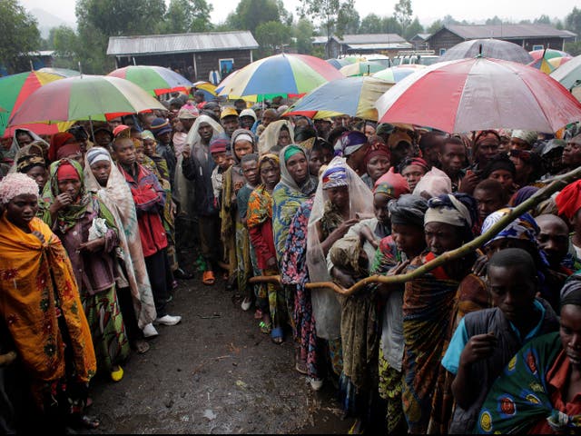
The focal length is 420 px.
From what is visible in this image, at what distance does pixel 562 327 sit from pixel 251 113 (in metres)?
7.15

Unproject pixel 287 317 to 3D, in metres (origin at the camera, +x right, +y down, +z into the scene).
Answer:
(-0.03, 1.09, 4.60)

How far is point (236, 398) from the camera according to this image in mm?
3645

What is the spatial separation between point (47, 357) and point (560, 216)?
385 centimetres

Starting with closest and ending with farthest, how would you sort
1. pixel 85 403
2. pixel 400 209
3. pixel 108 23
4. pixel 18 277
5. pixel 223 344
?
pixel 400 209
pixel 18 277
pixel 85 403
pixel 223 344
pixel 108 23

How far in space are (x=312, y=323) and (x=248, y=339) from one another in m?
1.20

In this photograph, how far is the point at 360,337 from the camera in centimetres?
297

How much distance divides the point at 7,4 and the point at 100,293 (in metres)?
30.7

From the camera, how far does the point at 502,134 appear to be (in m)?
6.16

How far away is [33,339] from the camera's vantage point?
3045 millimetres

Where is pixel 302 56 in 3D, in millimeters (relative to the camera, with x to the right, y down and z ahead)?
(185, -2427, 6336)

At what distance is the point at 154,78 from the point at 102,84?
3597mm

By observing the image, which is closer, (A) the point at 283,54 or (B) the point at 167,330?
(B) the point at 167,330

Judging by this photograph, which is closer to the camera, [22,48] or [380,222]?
[380,222]

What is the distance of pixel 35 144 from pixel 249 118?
4009 mm

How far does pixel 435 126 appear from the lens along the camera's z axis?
307 cm

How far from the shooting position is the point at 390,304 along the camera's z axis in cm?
274

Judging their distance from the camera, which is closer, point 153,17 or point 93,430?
point 93,430

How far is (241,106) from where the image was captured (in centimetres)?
1205

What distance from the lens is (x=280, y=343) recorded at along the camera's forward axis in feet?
14.5

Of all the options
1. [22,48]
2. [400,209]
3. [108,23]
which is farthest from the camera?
[108,23]

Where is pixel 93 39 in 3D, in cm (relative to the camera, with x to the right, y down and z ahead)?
(-2276, -2057, 4850)

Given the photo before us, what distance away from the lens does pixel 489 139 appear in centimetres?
421
